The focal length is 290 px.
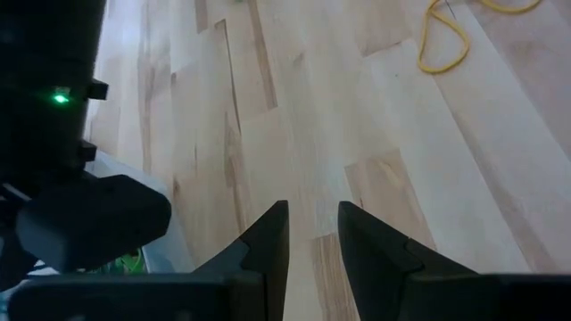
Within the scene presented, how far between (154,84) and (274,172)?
0.22 m

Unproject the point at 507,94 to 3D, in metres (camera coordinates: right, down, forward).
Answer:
(0.153, -0.049, 0.200)

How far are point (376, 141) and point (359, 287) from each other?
16.1 cm

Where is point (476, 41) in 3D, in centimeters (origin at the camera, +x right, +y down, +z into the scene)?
(14.5, -9.4, 22.0)

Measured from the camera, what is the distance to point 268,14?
1.063ft

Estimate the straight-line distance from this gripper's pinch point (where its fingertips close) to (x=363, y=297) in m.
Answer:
0.04

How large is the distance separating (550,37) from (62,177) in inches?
13.00

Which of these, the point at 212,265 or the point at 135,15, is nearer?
the point at 212,265

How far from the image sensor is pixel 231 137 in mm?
289

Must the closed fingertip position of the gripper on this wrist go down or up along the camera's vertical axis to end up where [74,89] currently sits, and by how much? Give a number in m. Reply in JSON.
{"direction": "up", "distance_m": 0.060}

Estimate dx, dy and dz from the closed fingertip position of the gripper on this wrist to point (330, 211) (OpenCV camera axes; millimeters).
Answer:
(23, 19, 116)

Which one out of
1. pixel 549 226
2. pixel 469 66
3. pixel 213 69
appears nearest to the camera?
pixel 549 226

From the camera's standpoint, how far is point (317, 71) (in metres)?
0.27

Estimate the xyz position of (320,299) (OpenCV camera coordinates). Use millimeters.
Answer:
(24, 98, 208)

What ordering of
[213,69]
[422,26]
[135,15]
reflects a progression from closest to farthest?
[422,26] < [213,69] < [135,15]

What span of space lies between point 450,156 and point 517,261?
7.5 cm

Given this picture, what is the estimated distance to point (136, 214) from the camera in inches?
5.69

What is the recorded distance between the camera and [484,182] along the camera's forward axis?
0.620ft

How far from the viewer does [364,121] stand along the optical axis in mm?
237

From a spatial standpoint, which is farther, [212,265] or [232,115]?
[232,115]

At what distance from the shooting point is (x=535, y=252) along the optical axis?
167mm

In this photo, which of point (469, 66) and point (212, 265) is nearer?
point (212, 265)

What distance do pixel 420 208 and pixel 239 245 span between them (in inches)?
6.55

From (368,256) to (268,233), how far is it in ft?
0.09

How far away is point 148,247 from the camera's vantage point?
26.2cm

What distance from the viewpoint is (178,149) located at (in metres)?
0.32

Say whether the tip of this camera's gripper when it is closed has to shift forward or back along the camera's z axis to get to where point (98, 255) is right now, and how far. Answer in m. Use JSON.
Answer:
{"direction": "forward", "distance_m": 0.021}
